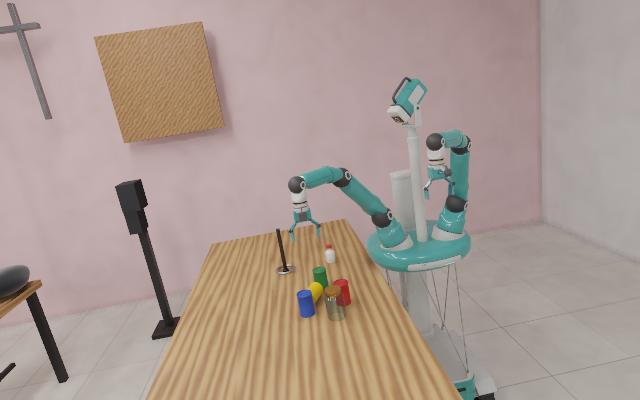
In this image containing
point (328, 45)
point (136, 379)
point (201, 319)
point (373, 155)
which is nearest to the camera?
point (201, 319)

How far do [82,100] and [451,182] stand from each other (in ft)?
11.119

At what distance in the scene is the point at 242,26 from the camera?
11.506ft

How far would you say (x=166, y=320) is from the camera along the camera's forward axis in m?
3.309

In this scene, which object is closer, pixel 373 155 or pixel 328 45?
pixel 328 45

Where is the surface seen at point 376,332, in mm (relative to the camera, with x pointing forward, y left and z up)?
(1489, -217, -510)

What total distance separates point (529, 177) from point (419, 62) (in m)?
1.762

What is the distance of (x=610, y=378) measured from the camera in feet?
6.983

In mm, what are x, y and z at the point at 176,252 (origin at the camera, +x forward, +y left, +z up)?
(3936, 1459, -534)

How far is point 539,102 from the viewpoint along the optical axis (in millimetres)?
4019

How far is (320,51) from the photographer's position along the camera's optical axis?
363.9 centimetres

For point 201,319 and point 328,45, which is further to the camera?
point 328,45

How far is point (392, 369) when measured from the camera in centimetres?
128.2

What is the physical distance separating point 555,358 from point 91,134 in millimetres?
4052

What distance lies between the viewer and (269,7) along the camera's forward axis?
3496mm

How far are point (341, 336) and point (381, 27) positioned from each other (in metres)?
3.089

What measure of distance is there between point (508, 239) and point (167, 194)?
349.3 centimetres

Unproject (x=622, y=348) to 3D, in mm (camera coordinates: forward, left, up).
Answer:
(2326, -1818, -893)

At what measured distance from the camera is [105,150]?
11.875ft

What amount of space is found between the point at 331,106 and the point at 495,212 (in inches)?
84.93

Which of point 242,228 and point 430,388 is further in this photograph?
point 242,228

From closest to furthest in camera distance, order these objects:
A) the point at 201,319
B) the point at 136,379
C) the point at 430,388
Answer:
the point at 430,388 < the point at 201,319 < the point at 136,379

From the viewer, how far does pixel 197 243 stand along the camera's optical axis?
12.925 ft
